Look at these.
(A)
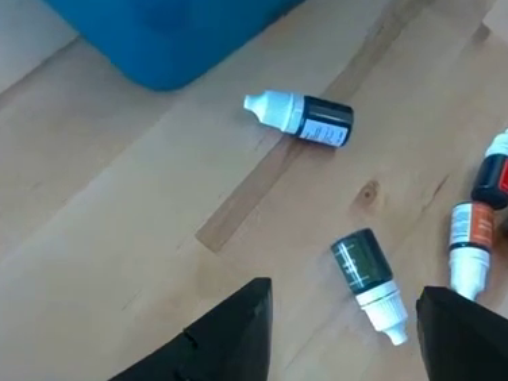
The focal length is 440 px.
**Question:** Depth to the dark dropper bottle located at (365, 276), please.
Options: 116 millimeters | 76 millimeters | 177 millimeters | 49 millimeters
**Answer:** 177 millimeters

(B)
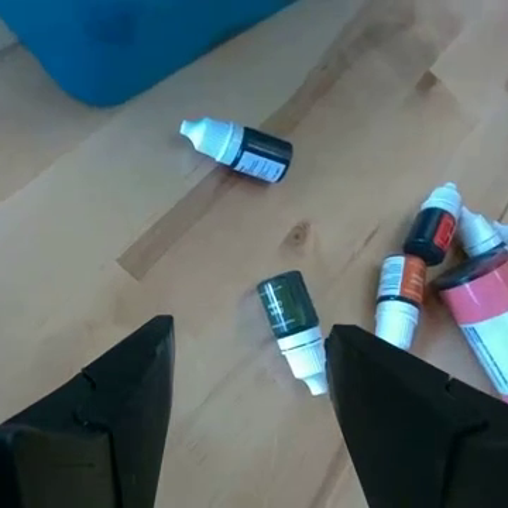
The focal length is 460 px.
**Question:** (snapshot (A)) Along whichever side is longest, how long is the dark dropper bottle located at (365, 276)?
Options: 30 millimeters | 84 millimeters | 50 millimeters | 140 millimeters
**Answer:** 50 millimeters

